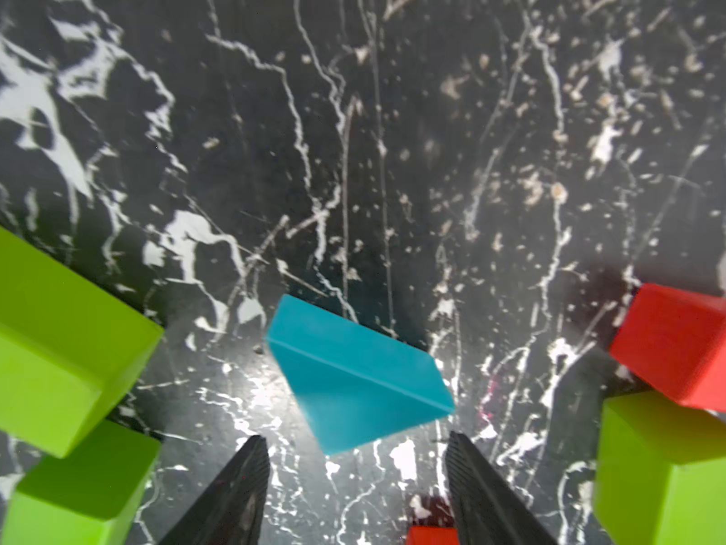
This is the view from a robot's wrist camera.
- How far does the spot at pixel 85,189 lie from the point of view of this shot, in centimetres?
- It's about 9.3 cm away.
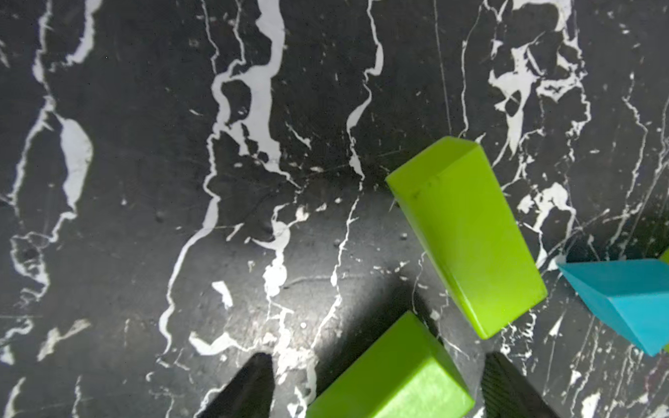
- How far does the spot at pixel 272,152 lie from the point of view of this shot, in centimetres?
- It's about 12.2 cm away.
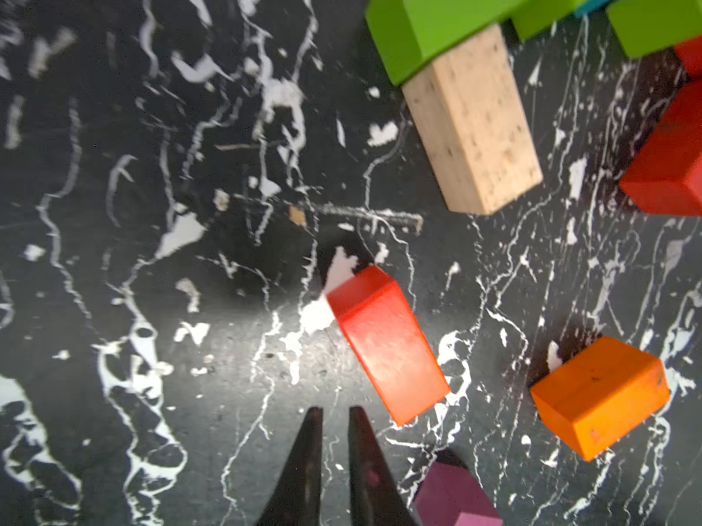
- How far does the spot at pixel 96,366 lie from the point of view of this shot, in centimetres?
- It's about 12.4 cm away.
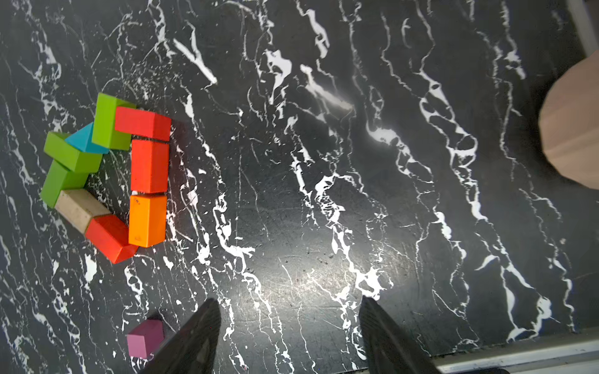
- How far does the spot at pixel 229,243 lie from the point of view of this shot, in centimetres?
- It's about 27.2 cm away.
